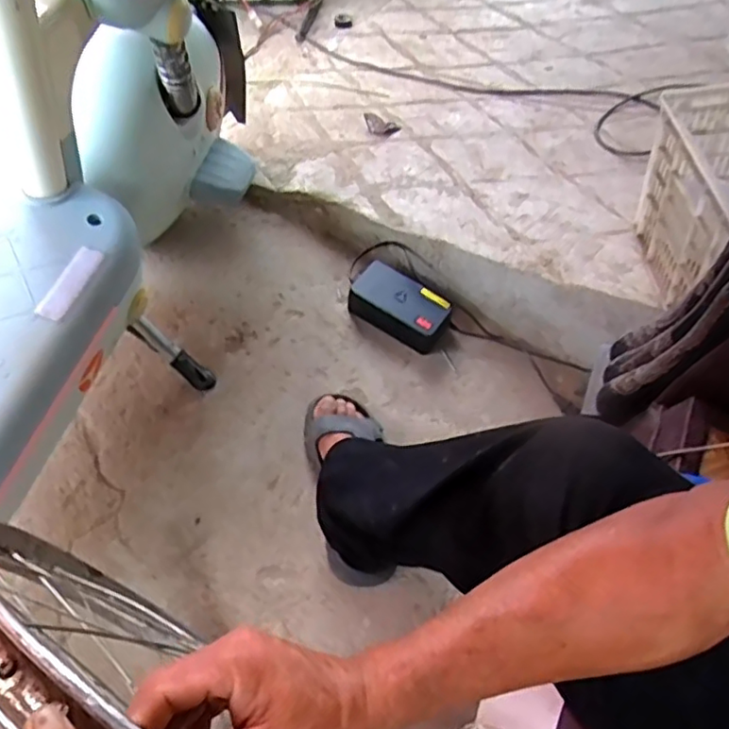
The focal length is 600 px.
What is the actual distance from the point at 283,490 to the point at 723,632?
2.001 ft

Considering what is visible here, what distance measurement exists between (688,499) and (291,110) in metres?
1.173

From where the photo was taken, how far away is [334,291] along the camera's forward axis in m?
1.062

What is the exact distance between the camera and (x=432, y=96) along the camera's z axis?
1.285m

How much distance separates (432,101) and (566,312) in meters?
0.589

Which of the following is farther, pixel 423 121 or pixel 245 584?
pixel 423 121

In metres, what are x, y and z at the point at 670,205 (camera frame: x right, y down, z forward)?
(0.419, -0.218, 0.827)

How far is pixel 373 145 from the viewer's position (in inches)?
47.18

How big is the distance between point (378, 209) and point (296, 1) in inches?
31.62

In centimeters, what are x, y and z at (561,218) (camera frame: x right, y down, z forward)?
(33.2, -24.6, 101.7)

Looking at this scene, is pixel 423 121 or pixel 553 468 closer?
pixel 553 468

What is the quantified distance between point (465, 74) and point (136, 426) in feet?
3.347

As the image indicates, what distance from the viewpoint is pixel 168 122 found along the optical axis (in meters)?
0.843

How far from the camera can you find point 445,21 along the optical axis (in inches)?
58.58

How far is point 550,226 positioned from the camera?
39.48 inches

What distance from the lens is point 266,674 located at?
306mm

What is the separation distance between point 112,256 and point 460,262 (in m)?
0.560

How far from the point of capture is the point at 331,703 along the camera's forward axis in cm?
31.1

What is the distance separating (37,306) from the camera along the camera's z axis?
0.645m

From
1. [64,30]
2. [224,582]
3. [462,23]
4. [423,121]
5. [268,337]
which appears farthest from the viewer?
[462,23]

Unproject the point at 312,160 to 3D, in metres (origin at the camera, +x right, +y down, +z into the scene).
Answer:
(-0.102, -0.398, 1.176)

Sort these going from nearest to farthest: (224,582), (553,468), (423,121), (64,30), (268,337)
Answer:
(553,468) → (64,30) → (224,582) → (268,337) → (423,121)

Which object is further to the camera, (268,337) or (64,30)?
(268,337)
